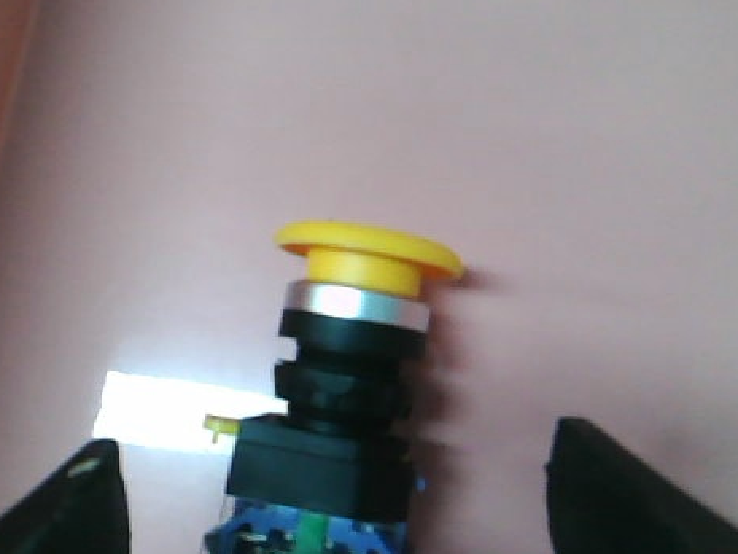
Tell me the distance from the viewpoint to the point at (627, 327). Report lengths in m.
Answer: 0.177m from the camera.
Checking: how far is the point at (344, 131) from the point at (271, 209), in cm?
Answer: That's roughly 2.6cm.
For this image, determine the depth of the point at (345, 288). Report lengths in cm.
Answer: Looks like 14.1cm.
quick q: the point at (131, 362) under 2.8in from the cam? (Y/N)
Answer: N
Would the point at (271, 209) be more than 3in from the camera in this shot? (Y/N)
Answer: Y
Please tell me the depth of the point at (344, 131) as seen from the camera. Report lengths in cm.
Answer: Looks like 18.9cm.
